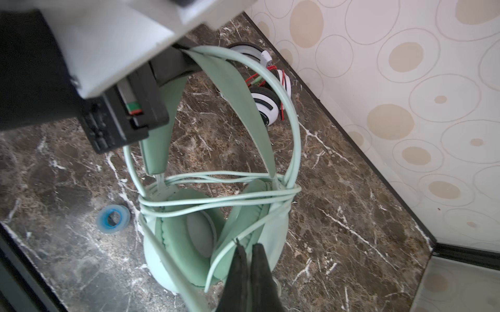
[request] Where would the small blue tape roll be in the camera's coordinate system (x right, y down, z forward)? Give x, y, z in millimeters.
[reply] (-262, 131, 324)
